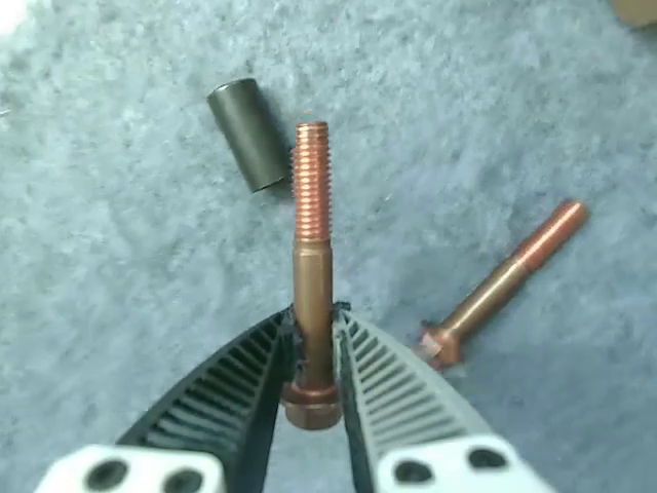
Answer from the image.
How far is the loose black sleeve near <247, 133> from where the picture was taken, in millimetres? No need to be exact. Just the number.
147
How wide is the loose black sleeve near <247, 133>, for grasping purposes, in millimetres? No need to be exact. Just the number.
16
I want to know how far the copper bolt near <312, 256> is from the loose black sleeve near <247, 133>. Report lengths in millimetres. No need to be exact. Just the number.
58
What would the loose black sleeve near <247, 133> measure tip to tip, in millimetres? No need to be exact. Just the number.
34
